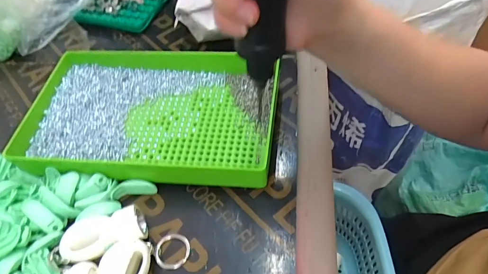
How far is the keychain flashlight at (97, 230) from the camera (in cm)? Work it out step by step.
Edge pixels: (58, 249), (145, 220)
True span ≈ 7.7 cm
Apparent span = √((145 - 58)² + (249 - 220)²) = 92 px
Focal length ≈ 330 px
Depth = focal length × true span / apparent span = 330 × 7.7 / 92 = 27.6 cm
